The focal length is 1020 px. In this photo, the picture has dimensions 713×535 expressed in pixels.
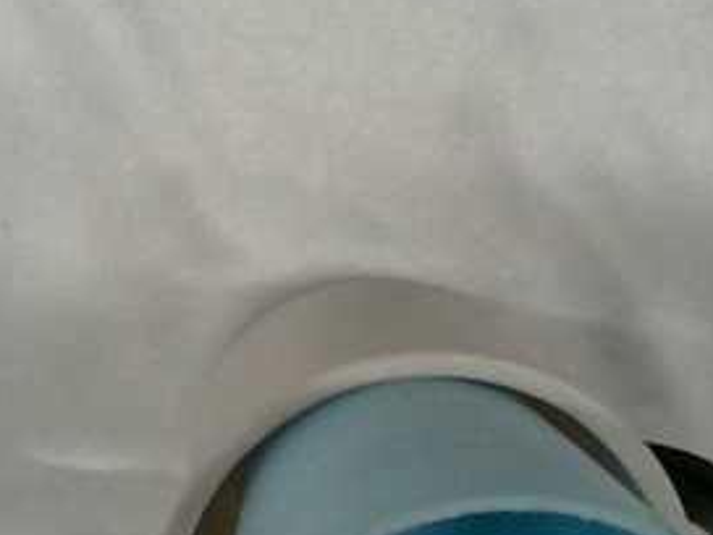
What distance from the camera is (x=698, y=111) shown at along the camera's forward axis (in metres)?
0.250

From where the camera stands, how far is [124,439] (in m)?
0.251

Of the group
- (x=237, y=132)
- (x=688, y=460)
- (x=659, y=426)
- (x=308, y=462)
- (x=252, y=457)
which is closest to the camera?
(x=308, y=462)

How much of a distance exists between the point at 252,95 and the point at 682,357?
12.7 centimetres

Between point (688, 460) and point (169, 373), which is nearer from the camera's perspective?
point (688, 460)

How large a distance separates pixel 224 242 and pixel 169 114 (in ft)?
0.109

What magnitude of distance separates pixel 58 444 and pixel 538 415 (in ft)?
0.422

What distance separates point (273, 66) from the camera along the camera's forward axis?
0.776ft

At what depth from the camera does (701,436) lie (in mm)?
268

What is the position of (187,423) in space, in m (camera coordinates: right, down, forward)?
(-0.043, 0.039, 0.252)

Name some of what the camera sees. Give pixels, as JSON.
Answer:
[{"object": "white mug", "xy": [368, 336]}]

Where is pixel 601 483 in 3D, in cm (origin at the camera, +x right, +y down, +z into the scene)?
(3.3, 3.0, 14.1)

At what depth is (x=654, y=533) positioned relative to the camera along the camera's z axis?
0.416ft

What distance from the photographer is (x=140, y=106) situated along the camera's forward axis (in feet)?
0.770

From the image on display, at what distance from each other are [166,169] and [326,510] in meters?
0.127

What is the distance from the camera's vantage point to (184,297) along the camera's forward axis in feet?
0.805

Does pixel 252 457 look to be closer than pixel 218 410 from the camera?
Yes

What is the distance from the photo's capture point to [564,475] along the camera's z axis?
0.444 feet
